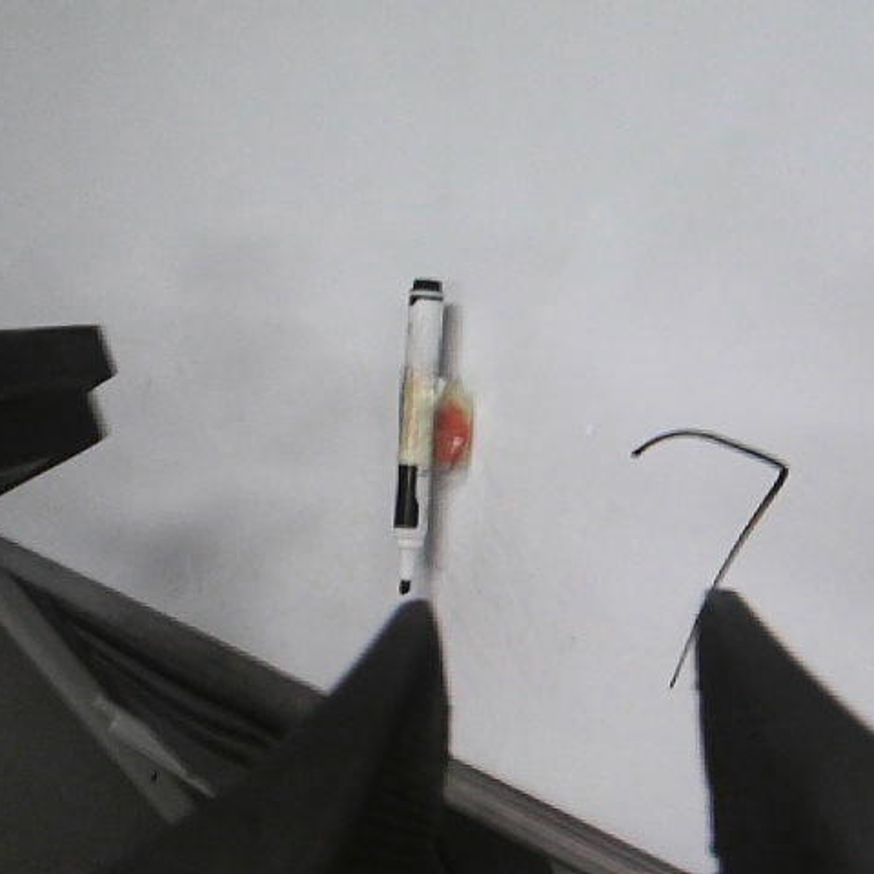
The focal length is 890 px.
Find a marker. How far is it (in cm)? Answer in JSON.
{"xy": [425, 301], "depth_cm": 39.1}
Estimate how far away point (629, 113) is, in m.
0.365
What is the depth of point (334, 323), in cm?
46.3
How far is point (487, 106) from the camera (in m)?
0.406
